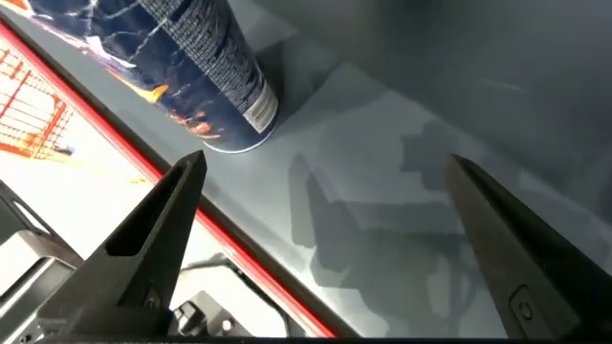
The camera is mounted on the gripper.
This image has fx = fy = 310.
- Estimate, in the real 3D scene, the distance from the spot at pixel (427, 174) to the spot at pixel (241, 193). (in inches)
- 5.1 inches
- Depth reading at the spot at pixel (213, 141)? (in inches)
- 8.3 inches
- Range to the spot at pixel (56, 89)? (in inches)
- 10.6 inches
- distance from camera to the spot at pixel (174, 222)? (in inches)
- 3.7 inches
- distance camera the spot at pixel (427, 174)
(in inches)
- 8.3 inches
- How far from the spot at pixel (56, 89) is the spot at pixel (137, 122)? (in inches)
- 3.5 inches
